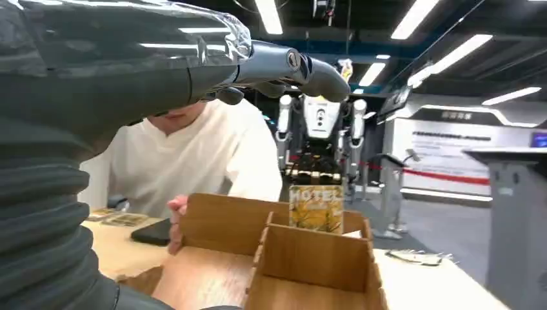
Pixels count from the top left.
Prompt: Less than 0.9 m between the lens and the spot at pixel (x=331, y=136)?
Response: No.

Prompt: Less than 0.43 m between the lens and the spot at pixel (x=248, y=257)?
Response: Yes.

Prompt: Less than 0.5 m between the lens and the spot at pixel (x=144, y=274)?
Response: Yes.

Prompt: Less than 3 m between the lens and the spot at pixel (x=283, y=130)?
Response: Yes.

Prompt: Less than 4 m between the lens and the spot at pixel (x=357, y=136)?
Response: Yes.

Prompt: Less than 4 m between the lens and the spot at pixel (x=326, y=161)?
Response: Yes.

